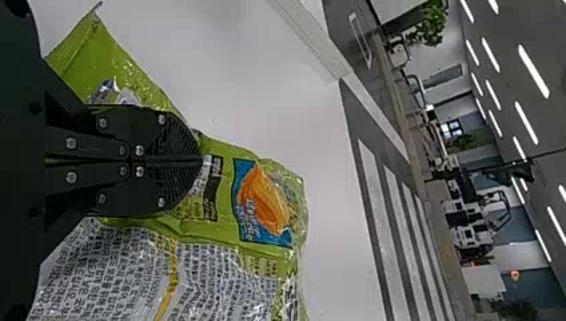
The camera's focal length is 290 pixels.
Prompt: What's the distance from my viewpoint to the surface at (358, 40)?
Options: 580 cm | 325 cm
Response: 580 cm

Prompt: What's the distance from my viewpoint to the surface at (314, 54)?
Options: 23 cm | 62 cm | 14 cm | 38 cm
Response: 62 cm

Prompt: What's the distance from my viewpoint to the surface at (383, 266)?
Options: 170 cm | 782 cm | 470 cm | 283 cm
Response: 283 cm

